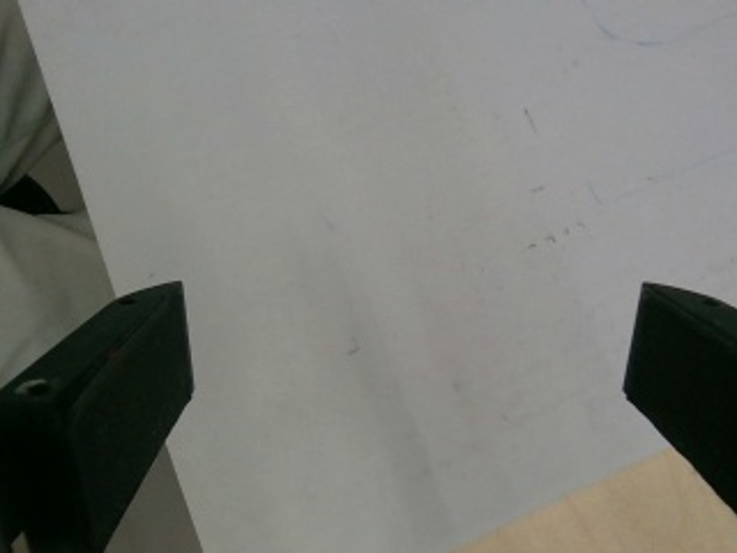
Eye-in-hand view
- Estimate depth: the point at (406, 231). Measure in mm. Roughly is fine. Leave out the unit.
= 261
- Tell me how far into the scene the point at (355, 116) sits, measured from the camera. Measure in mm. Roughly is fine. Leave out the unit.
= 271
- Along the viewing direction, how far away is the point at (496, 376)? Measure in mm. Roughly is fine. Leave out the unit.
= 250
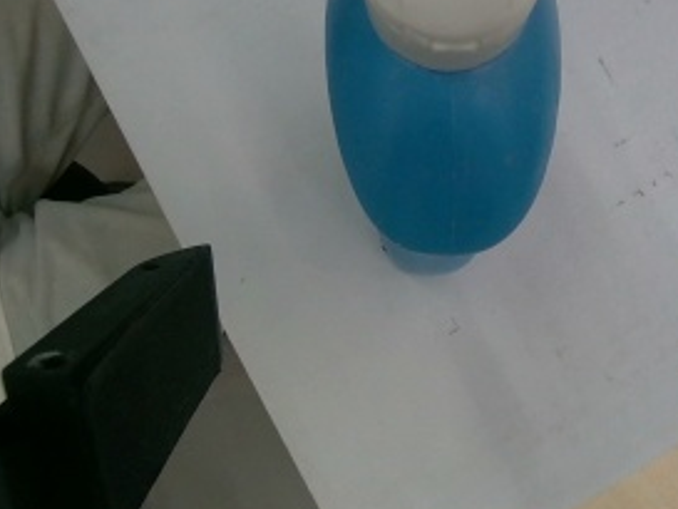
- Estimate depth: the point at (520, 400). Measure in mm. Roughly is fine. Leave out the unit.
= 260
- Tell me how far into the scene the point at (204, 53) sits, measured from the camera. Measure in mm. Roughly is fine. Leave out the unit.
= 294
- Along the viewing direction, how far away is the point at (197, 336)? Measure in mm. Roughly is fine. Leave out the unit.
= 93
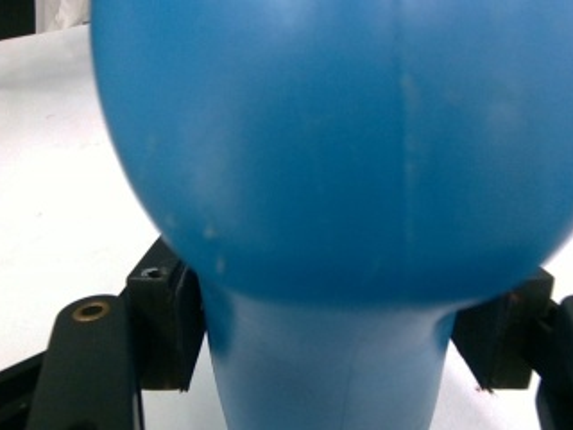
- Estimate depth: the point at (167, 352). Measure in mm. Roughly is fine. Leave out the unit.
= 73
- Tell me how far into the scene the point at (79, 240) sits, measured from the camera. Measure in mm. Roughly is fine. Leave out the unit.
= 232
- Along the viewing direction, how far away is the point at (24, 162)? Measure in mm. Roughly is fine. Leave out the unit.
= 297
